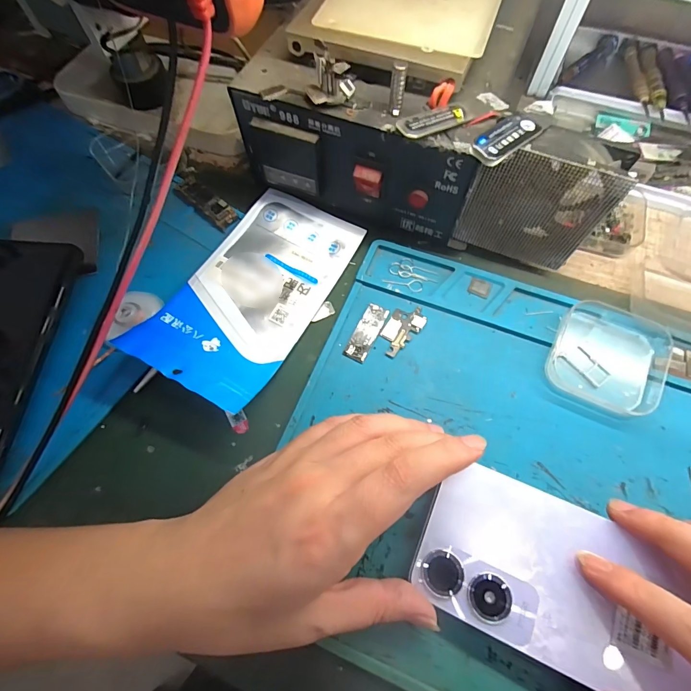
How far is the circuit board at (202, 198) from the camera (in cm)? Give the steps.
Edges: (175, 178), (233, 224)
True size: about 5.9 cm
Size in the image = sqrt((233 - 175)^2 + (224 - 178)^2) = 74 px
Focal length: about 370 px
Depth = focal length * true size / size in the image = 370 * 5.9 / 74 = 29.5 cm
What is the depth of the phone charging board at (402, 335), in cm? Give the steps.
Edges: (385, 355), (425, 316)
True size: about 3.8 cm
Size in the image = sqrt((425 - 385)^2 + (355 - 316)^2) = 56 px
Depth = focal length * true size / size in the image = 370 * 3.8 / 56 = 25.1 cm
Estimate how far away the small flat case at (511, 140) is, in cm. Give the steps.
Edges: (476, 158), (531, 118)
True size: about 3.7 cm
Size in the image = sqrt((531 - 476)^2 + (158 - 118)^2) = 68 px
Depth = focal length * true size / size in the image = 370 * 3.7 / 68 = 20.1 cm
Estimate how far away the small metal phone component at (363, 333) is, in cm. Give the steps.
Edges: (380, 306), (351, 359)
True size: about 4.1 cm
Size in the image = sqrt((380 - 351)^2 + (359 - 306)^2) = 60 px
Depth = focal length * true size / size in the image = 370 * 4.1 / 60 = 25.3 cm
